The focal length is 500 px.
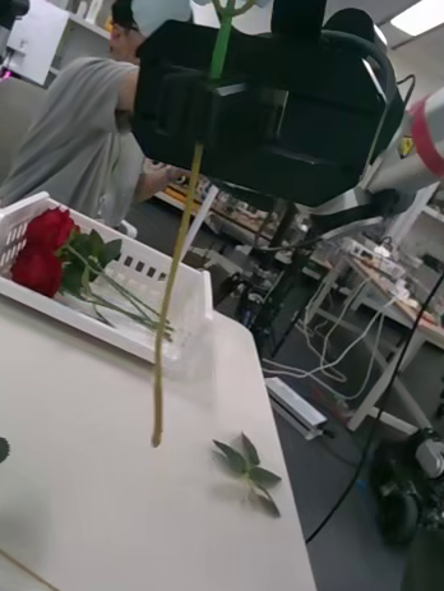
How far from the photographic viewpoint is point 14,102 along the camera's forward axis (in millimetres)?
1540

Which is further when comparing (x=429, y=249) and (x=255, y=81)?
(x=429, y=249)

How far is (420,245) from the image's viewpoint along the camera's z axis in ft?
13.12

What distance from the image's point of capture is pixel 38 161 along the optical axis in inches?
47.56

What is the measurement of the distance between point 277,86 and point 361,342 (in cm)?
400.9

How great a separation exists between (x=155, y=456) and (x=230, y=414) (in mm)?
214

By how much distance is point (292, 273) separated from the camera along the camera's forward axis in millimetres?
1448

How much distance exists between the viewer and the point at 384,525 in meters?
2.17

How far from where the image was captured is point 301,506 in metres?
2.06

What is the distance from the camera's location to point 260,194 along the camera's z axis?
0.24 m

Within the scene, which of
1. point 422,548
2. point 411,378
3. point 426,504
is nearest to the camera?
point 422,548

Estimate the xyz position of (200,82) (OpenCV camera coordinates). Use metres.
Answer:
(-0.008, -0.080, 0.187)

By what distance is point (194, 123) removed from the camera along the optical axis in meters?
0.18

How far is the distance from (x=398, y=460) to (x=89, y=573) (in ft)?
7.69

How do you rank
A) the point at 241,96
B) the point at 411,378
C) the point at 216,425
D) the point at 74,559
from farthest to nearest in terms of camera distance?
the point at 411,378
the point at 216,425
the point at 74,559
the point at 241,96

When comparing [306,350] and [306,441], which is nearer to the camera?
[306,441]

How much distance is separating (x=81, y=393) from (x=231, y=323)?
1.917 ft

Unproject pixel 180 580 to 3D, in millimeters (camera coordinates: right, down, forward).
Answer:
(-39, 269, 466)

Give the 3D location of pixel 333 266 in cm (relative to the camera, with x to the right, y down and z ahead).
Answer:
(81.4, -21.5, 373.8)

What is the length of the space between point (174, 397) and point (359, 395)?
276.7 centimetres

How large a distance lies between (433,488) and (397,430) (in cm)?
77.7

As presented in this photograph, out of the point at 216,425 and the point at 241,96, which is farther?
the point at 216,425

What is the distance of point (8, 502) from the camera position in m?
0.44
